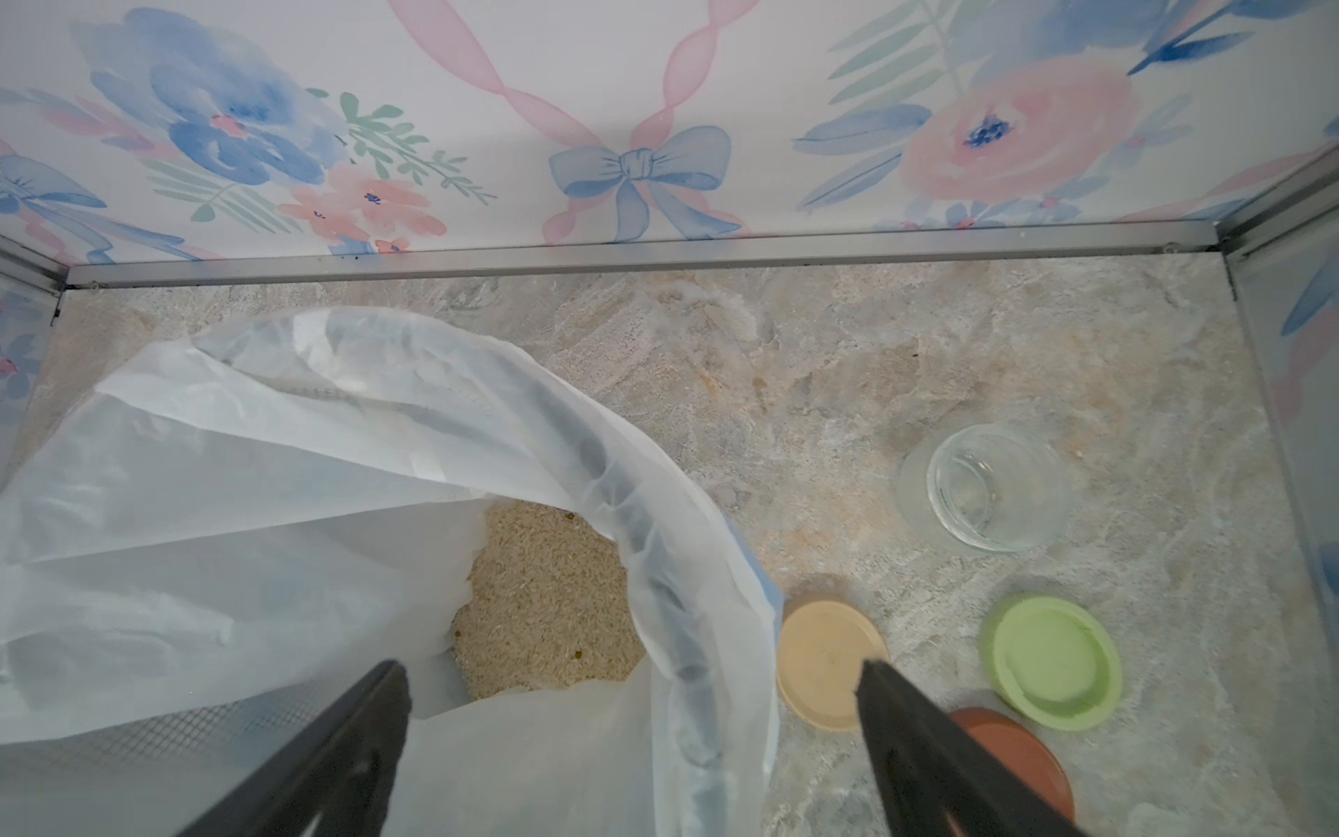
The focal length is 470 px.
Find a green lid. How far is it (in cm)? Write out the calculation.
Location: (1048, 649)
Edges: (1025, 715), (1079, 607)
Apparent span = √((1079 - 1025)² + (715 - 607)²) = 121 px
Actual span ≈ 7.9 cm
Distance from the camera = focal length · actual span / apparent span = 470 · 7.9 / 121 = 30.7 cm
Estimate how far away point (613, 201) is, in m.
0.41
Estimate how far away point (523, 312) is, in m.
0.44
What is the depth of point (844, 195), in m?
0.40
